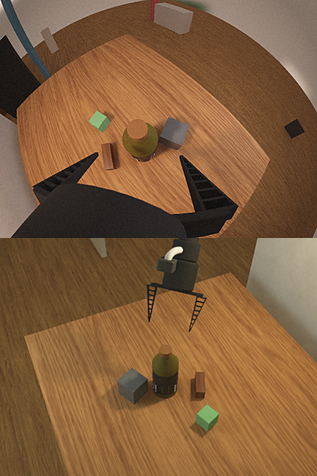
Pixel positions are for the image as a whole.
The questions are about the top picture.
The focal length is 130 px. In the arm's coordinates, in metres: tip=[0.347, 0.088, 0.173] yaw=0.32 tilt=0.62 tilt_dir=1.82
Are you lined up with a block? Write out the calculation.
Block: pixel (108, 157)
Going straight down, the gripper lands at: (145, 166)
Gap right in the image ~ -0.087 m
Gap up in the image ~ 0.015 m
Image right, in the arm's axes = (cos(yaw), sin(yaw)) = (cos(0.32), sin(0.32)) = (0.949, 0.315)
Image up, in the arm's axes = (-sin(yaw), cos(yaw)) = (-0.315, 0.949)
Move = gap right * image right + gap up * image up = -0.087 * (0.949, 0.315) + 0.015 * (-0.315, 0.949) = (-0.087, -0.013) m
Target = tip + move = (0.347, 0.088) + (-0.087, -0.013) = (0.260, 0.075) m
Distance to move = sqrt((-0.087)**2 + (-0.013)**2) = 0.088 m
Lined up (within 0.02 m)? 0.088 >= 0.02, so no
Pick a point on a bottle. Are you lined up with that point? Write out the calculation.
Bottle: pixel (138, 134)
Going straight down, the gripper lands at: (145, 166)
Gap right in the image ~ -0.003 m
Gap up in the image ~ 0.035 m
Image right, in the arm's axes = (cos(yaw), sin(yaw)) = (cos(0.32), sin(0.32)) = (0.949, 0.315)
Image up, in the arm's axes = (-sin(yaw), cos(yaw)) = (-0.315, 0.949)
Move = gap right * image right + gap up * image up = -0.003 * (0.949, 0.315) + 0.035 * (-0.315, 0.949) = (-0.014, 0.032) m
Target = tip + move = (0.347, 0.088) + (-0.014, 0.032) = (0.333, 0.120) m
Distance to move = sqrt((-0.014)**2 + 0.032**2) = 0.035 m
Lined up (within 0.02 m)? 0.035 >= 0.02, so no
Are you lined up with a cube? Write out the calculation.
Cube: pixel (173, 133)
Going straight down, the gripper lands at: (145, 166)
Gap right in the image ~ 0.065 m
Gap up in the image ~ 0.072 m
Image right, in the arm's axes = (cos(yaw), sin(yaw)) = (cos(0.32), sin(0.32)) = (0.949, 0.315)
Image up, in the arm's axes = (-sin(yaw), cos(yaw)) = (-0.315, 0.949)
Move = gap right * image right + gap up * image up = 0.065 * (0.949, 0.315) + 0.072 * (-0.315, 0.949) = (0.039, 0.089) m
Target = tip + move = (0.347, 0.088) + (0.039, 0.089) = (0.386, 0.177) m
Distance to move = sqrt(0.039**2 + 0.089**2) = 0.097 m
Lined up (within 0.02 m)? 0.097 >= 0.02, so no
